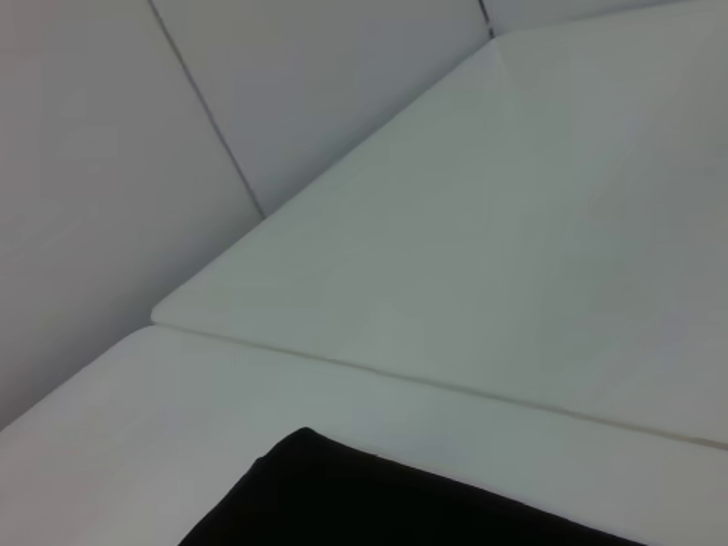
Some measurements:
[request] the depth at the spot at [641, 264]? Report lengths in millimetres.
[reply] 567
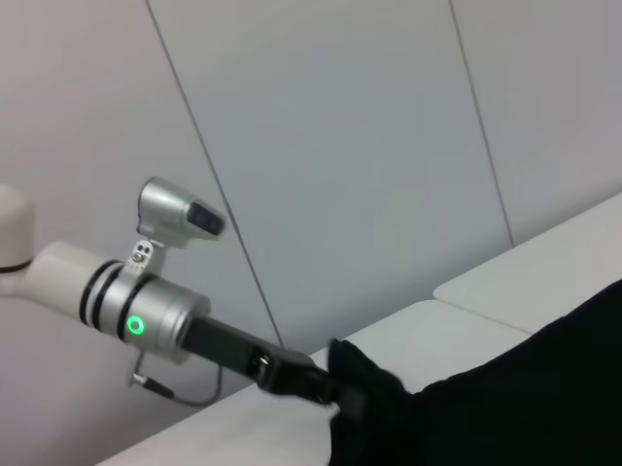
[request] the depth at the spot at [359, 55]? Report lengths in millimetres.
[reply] 781
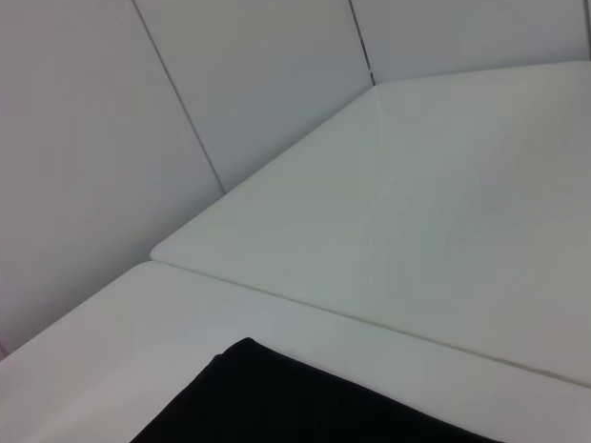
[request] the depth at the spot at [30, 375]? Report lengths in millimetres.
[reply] 655
